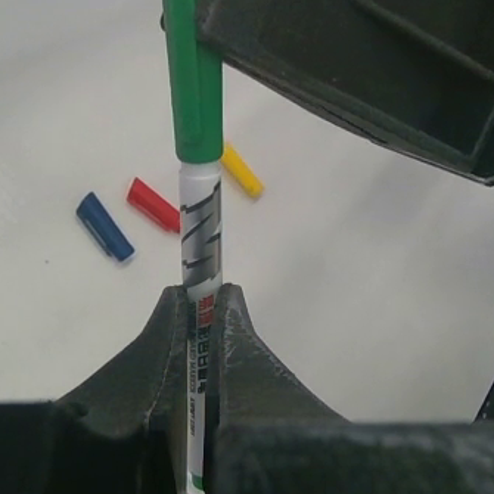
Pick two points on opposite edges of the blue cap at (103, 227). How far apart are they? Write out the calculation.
Real size ≈ 4.1 cm
Edge pixels: (82, 200), (127, 258)
Apparent size = √((127 - 82)² + (258 - 200)²) = 73 px
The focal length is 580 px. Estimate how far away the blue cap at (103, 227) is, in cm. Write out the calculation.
Depth = focal length × real size / apparent size = 580 × 4.1 / 73 = 32.6 cm
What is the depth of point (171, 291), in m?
0.136
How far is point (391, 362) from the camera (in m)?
0.387
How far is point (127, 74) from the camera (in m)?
0.378
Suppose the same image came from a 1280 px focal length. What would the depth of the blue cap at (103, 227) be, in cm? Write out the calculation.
Depth = focal length × real size / apparent size = 1280 × 4.1 / 73 = 71.9 cm
